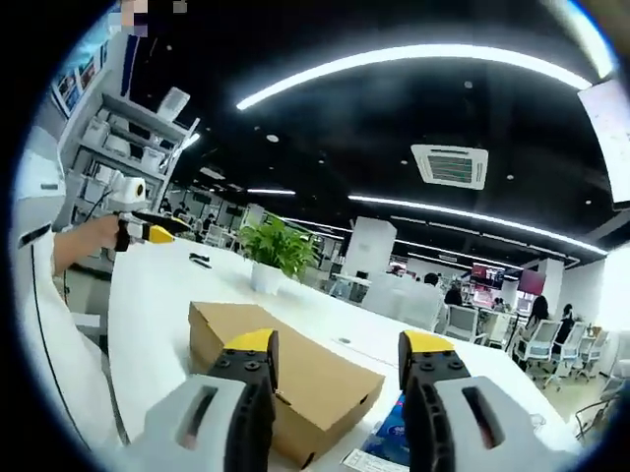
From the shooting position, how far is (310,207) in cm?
547.8

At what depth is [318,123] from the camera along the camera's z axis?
255.7cm

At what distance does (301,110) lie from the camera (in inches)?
93.48

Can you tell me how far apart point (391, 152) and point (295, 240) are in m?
2.43

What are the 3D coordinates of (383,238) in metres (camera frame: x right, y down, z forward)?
(1.436, -0.020, 5.578)

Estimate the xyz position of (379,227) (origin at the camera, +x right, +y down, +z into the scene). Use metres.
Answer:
(1.346, -0.322, 5.663)

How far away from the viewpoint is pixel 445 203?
340.1cm

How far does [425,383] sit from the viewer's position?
2.16 inches

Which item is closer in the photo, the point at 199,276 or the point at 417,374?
the point at 417,374

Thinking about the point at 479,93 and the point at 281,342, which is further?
the point at 479,93

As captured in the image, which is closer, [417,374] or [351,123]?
[417,374]

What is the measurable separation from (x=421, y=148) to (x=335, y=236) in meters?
3.90

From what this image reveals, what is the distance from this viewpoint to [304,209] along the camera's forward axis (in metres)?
5.50

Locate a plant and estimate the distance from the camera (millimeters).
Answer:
(274, 256), 834 millimeters

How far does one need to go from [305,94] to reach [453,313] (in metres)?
3.34

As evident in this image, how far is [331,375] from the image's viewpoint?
0.22 meters

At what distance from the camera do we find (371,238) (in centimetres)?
563.4

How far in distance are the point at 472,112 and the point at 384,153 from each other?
1508mm

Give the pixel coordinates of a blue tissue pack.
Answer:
(389, 433)
